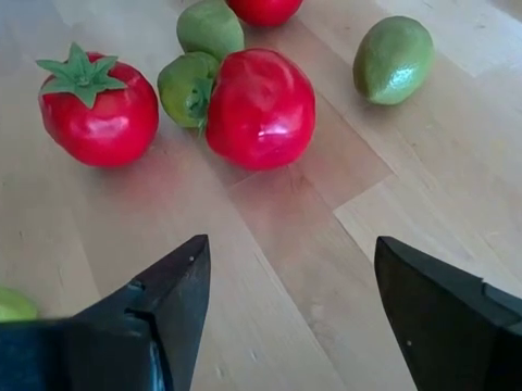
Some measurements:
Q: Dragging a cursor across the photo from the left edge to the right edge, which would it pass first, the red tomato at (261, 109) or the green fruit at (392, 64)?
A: the red tomato
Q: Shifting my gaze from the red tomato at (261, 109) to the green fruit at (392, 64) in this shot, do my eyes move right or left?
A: right
